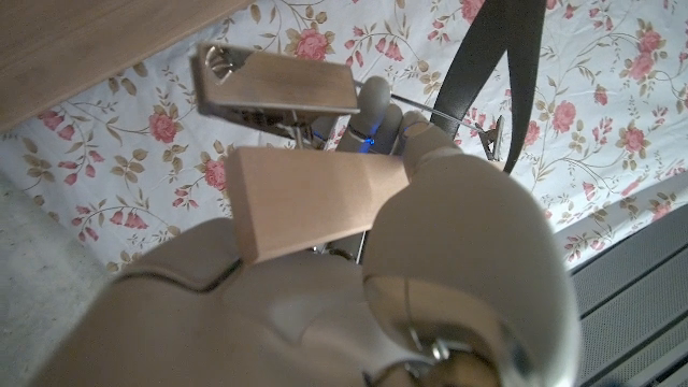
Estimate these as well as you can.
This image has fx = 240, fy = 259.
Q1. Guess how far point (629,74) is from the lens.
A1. Approx. 0.554 m.

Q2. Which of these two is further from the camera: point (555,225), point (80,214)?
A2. Point (555,225).

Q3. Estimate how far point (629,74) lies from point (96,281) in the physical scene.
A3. Approx. 1.270 m.

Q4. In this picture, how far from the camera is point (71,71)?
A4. Approx. 0.331 m.

